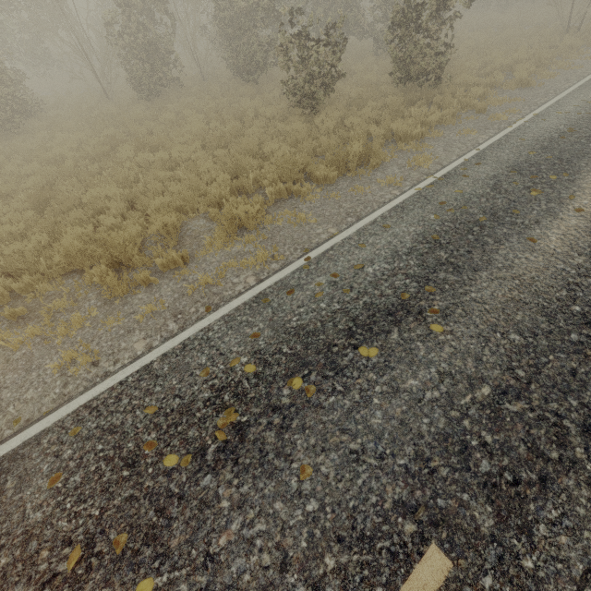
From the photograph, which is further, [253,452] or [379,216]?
[379,216]

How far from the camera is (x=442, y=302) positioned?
4012 mm

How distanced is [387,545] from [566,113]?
451 inches

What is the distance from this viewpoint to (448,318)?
382 cm

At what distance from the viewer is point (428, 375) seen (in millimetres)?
3303

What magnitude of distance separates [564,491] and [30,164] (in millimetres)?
15153

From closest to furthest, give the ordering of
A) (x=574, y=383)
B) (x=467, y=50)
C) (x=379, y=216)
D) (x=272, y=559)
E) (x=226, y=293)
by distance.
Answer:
(x=272, y=559) < (x=574, y=383) < (x=226, y=293) < (x=379, y=216) < (x=467, y=50)

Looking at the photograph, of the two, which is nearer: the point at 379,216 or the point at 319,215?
the point at 379,216

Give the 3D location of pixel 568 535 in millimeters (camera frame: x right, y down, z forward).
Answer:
(2098, 1842, 2271)

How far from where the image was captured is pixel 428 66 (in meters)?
10.4

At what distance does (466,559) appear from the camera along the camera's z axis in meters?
2.24

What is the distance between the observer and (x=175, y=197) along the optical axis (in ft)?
24.4

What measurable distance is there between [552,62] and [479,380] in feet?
55.6

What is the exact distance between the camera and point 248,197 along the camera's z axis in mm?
7434

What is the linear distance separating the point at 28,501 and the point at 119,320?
8.27 feet

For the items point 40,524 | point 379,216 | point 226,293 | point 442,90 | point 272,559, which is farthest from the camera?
point 442,90

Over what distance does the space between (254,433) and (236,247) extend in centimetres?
382

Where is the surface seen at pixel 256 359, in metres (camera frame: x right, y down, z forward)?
(-0.50, 0.82, 3.77)

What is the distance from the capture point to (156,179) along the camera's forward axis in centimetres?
870

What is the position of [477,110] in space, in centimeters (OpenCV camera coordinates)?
(592, -601, 959)

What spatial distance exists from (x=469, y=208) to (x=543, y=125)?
505cm

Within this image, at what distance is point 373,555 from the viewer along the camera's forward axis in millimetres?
2314

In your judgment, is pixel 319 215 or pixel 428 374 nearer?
pixel 428 374
